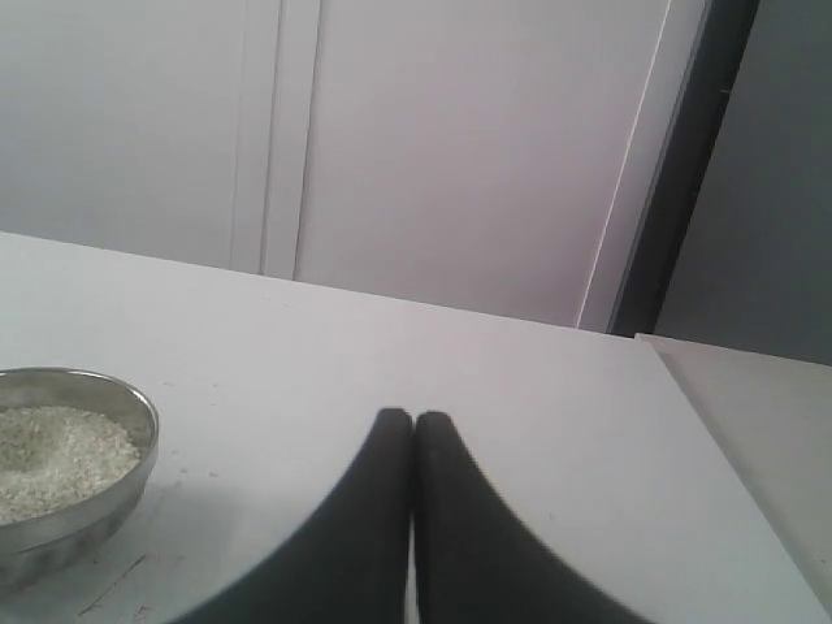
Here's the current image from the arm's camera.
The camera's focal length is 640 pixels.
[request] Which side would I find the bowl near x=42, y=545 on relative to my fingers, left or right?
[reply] left
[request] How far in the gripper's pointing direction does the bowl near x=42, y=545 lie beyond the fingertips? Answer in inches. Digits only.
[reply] 5.8
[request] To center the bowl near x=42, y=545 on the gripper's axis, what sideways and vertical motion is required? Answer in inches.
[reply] 6.9 to the left; 6.1 down
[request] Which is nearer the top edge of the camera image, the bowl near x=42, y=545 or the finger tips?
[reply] the finger tips
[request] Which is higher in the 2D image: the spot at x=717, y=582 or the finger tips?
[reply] the finger tips
